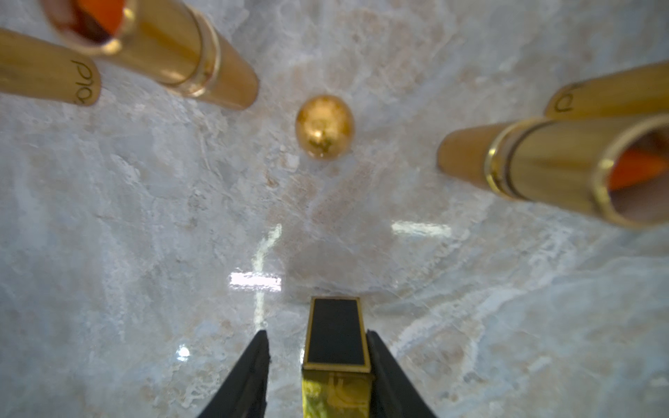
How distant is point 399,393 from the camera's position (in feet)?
0.208

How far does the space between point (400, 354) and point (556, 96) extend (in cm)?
12.0

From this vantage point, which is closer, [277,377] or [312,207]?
[277,377]

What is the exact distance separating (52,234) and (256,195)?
10.6 cm

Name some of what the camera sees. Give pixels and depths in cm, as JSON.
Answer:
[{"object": "matching square cap", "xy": [336, 333], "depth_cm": 8.9}, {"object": "marble tabletop", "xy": [145, 217], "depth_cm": 10.9}]

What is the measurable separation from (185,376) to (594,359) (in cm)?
20.5

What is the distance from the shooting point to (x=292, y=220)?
0.344 ft

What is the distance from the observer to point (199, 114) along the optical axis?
0.097 metres

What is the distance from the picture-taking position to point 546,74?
86 millimetres

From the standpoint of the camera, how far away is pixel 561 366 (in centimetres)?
11.2

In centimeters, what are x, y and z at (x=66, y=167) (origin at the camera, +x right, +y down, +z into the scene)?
(-11.6, -1.8, 10.7)

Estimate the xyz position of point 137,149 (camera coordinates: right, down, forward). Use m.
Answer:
(-0.080, -0.024, 0.102)

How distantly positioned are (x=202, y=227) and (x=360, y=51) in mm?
96

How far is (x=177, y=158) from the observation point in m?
0.102

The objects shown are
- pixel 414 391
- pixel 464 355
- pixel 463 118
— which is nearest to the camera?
pixel 414 391

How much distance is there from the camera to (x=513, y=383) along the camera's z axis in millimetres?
116

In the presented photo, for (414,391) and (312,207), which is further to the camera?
(312,207)

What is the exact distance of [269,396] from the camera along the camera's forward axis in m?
0.063
